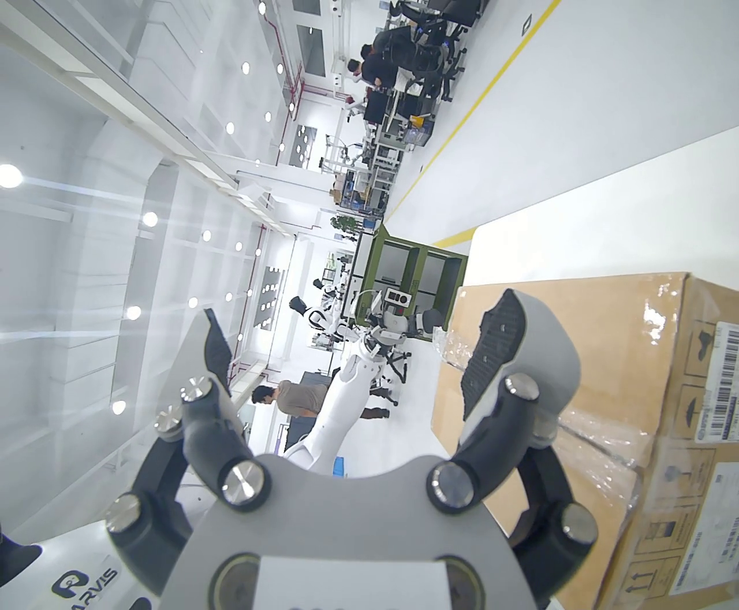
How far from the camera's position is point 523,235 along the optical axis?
0.56 meters

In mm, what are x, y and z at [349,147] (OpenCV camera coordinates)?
(-169, -3189, 5957)

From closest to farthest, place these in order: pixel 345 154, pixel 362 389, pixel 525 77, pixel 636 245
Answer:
pixel 636 245
pixel 362 389
pixel 525 77
pixel 345 154

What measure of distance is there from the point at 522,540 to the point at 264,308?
7.20m

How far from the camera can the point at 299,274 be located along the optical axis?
21.947 feet

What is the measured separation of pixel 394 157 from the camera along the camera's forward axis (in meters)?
5.68

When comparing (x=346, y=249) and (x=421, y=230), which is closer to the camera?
(x=421, y=230)

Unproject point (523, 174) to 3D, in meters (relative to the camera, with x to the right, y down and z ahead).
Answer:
(1.058, -0.754, 1.682)

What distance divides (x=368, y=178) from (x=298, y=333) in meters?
3.85

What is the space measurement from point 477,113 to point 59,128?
180.79 inches

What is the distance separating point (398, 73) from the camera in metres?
3.76

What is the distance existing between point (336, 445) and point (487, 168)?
2.39m

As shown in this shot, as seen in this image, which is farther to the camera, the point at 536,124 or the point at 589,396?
the point at 536,124

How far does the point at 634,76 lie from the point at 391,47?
351.7 cm

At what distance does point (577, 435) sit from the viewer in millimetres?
186

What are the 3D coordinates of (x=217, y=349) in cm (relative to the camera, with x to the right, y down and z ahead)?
(-5.1, 2.1, 10.0)

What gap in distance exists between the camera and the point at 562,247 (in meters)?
0.44

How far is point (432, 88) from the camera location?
12.507 feet

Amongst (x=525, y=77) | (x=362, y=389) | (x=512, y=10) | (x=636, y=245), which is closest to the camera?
(x=636, y=245)

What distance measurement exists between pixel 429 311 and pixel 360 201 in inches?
235.73

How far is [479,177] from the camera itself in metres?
2.33

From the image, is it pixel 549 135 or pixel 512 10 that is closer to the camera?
pixel 549 135

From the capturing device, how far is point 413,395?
271.8cm
